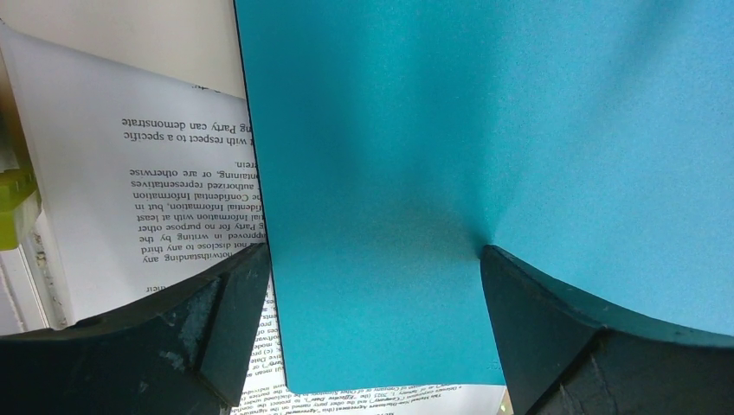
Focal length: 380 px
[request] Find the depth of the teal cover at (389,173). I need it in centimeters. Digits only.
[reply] 13.4
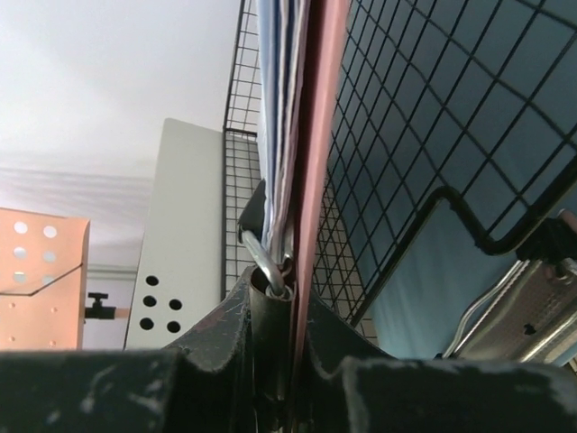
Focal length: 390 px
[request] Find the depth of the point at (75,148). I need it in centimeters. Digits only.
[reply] 58.6
